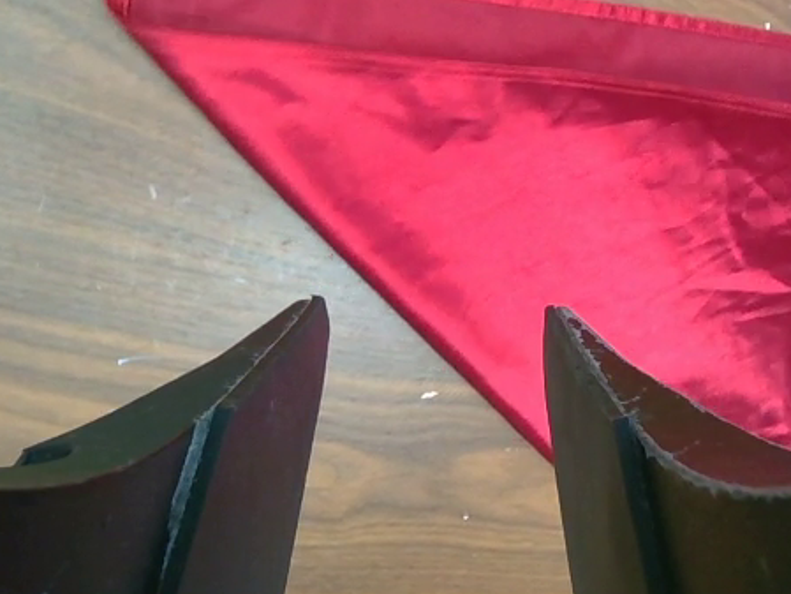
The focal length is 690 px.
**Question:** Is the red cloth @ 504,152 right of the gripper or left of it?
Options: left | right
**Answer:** right

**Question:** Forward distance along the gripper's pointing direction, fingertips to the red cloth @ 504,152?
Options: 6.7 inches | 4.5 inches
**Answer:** 6.7 inches

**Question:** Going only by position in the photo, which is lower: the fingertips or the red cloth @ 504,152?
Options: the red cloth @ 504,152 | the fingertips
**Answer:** the fingertips

